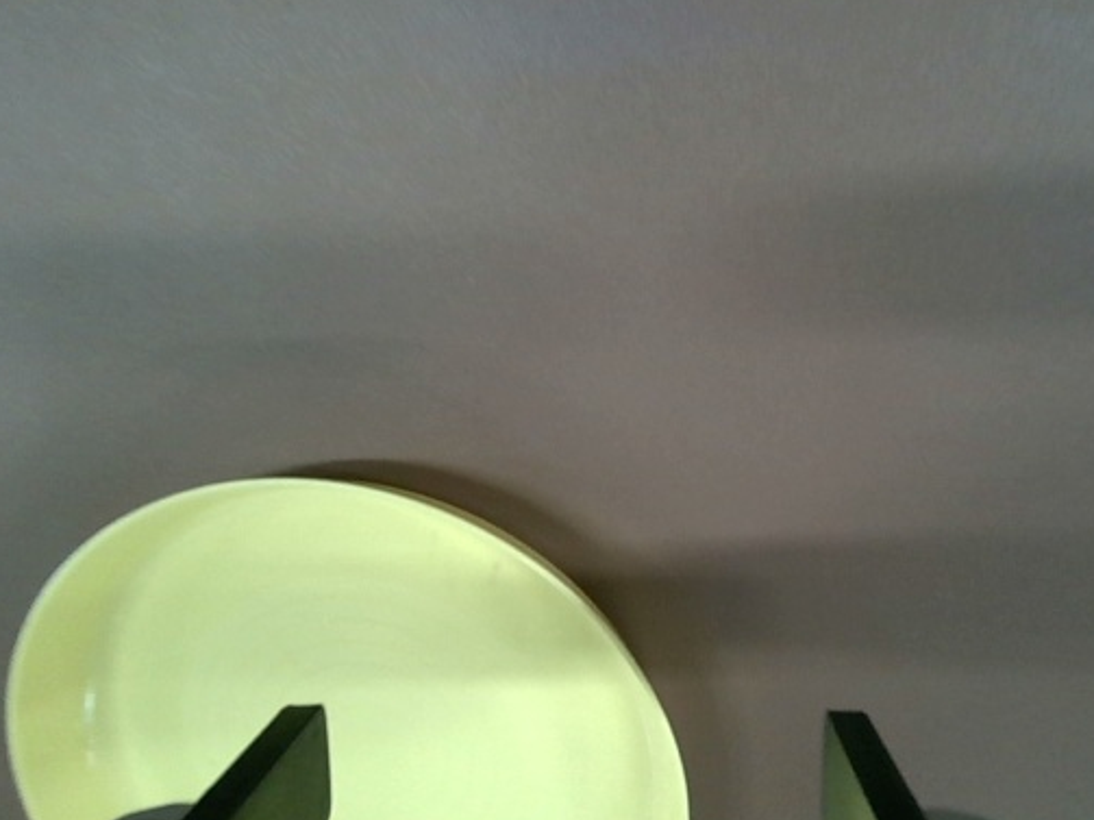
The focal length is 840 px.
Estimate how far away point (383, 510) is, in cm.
20.9
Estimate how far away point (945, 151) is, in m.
0.18
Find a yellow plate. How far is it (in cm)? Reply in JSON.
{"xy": [512, 808], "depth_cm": 23.5}
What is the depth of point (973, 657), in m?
0.21
